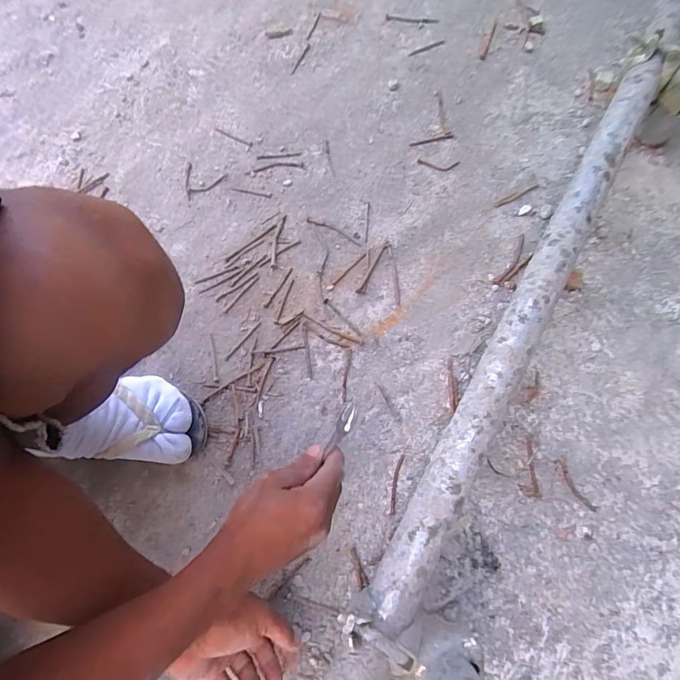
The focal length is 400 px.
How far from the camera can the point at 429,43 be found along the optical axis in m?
0.765

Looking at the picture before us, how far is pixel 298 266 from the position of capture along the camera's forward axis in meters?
0.609

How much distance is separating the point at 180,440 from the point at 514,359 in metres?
0.412

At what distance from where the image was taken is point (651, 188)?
62.5cm

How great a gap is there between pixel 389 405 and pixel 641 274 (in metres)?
0.420

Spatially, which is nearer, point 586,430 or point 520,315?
point 520,315

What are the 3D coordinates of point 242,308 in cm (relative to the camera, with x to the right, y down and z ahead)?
(-14.5, -4.7, 58.7)

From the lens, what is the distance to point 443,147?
675 mm

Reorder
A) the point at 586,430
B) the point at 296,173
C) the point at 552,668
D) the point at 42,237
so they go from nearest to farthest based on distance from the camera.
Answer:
1. the point at 42,237
2. the point at 552,668
3. the point at 586,430
4. the point at 296,173

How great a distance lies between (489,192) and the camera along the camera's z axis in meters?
0.642

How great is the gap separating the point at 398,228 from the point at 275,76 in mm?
417

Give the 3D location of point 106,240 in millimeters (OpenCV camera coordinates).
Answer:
(-123, -52, 208)

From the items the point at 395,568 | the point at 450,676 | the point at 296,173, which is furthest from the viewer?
the point at 296,173

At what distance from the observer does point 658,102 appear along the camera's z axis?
0.600 meters

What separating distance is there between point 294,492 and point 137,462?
29.8 cm

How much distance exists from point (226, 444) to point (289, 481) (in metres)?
0.212

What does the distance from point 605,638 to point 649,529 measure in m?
0.133

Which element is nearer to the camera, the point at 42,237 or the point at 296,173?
the point at 42,237

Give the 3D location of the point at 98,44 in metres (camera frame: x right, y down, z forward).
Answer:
(-0.468, -0.571, 0.765)

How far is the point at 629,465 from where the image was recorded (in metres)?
0.498

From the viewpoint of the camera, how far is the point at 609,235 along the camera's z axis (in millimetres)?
599

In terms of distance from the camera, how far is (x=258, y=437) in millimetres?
527
